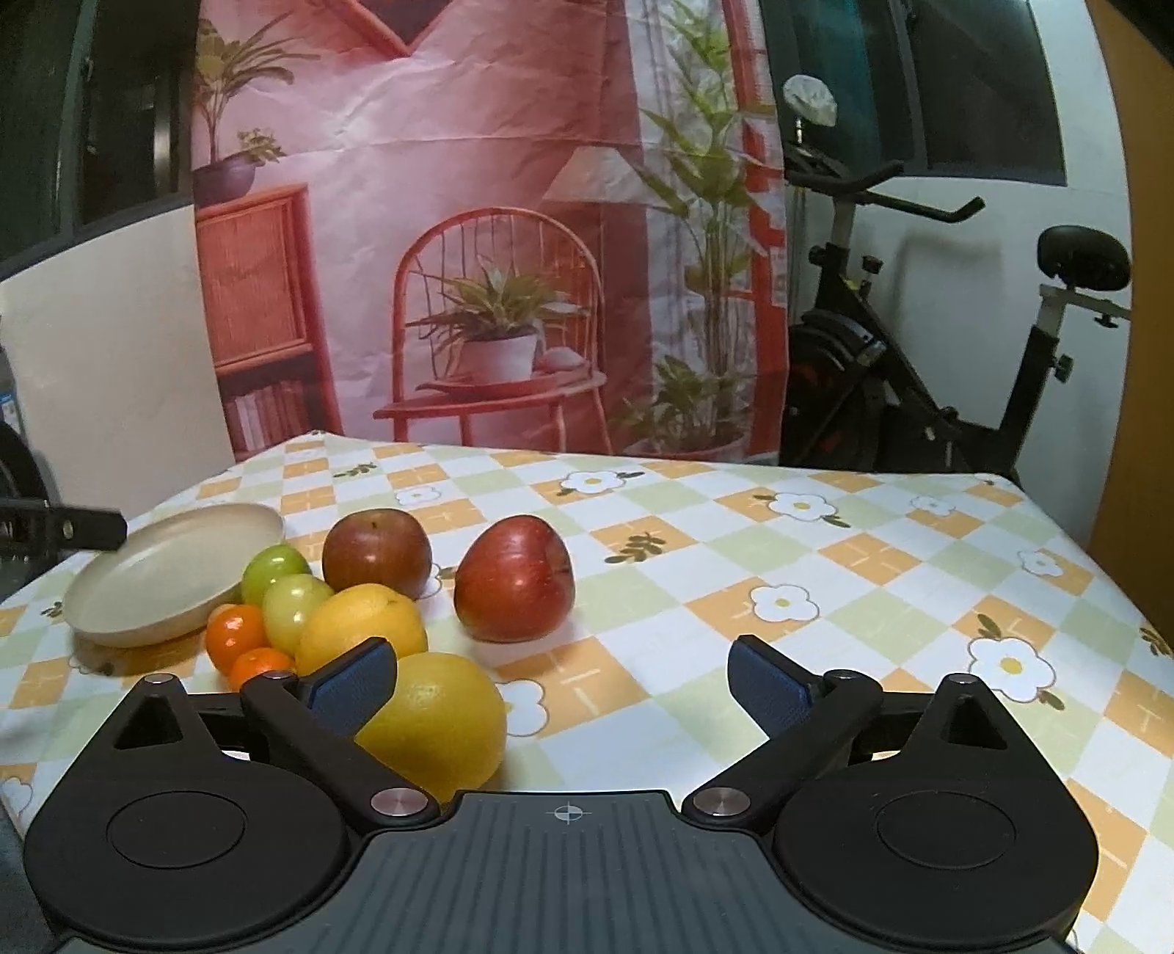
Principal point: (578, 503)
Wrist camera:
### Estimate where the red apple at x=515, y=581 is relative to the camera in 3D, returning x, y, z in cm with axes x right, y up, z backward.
(-2.1, -3.1, -24.9)

